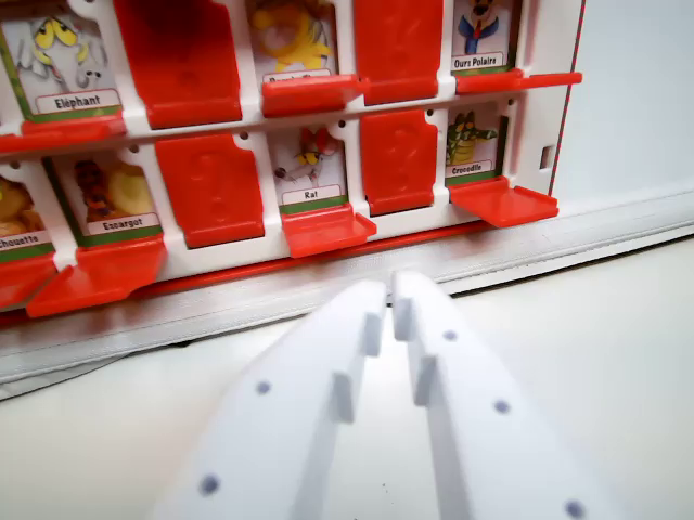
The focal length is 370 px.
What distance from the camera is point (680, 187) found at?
7.55 inches

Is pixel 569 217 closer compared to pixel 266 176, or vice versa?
pixel 266 176

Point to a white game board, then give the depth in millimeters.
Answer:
(249, 260), 135 millimeters

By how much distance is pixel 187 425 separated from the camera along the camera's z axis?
13.5cm

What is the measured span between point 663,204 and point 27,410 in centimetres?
28.7

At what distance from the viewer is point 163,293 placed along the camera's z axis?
13.5 cm

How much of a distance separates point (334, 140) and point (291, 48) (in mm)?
32

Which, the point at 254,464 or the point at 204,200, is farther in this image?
the point at 204,200

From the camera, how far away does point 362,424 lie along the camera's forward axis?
5.51 inches

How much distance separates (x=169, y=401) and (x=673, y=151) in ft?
0.836

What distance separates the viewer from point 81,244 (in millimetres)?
123

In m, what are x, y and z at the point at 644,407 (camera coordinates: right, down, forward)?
(0.120, 0.066, 0.152)

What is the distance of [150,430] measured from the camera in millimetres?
133

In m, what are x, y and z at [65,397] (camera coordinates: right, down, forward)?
(-0.103, 0.055, 0.137)

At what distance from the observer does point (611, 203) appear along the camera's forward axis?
18.3cm

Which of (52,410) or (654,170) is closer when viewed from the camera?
(52,410)

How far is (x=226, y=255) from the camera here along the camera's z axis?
0.433 ft

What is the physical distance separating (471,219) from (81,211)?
0.140m

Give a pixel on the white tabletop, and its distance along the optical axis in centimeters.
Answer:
[606,358], 16.1 centimeters
